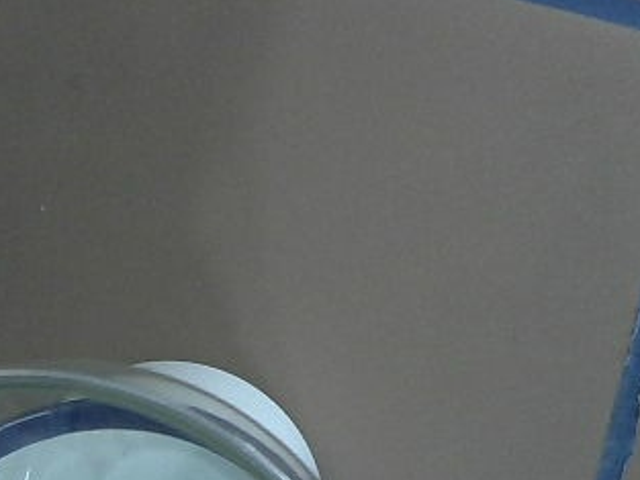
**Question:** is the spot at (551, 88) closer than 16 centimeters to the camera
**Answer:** No.

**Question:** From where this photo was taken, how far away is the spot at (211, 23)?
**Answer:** Approximately 30.0 centimeters.

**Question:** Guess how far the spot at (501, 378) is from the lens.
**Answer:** Approximately 30.5 centimeters.

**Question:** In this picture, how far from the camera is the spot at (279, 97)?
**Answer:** Approximately 30.1 centimeters.

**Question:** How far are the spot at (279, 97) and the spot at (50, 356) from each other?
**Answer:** Approximately 10.9 centimeters.

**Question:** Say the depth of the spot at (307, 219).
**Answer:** Approximately 30.2 centimeters.

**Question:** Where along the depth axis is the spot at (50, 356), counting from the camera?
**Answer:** Approximately 30.1 centimeters.

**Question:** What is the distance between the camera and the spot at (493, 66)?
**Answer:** Approximately 30.2 centimeters.

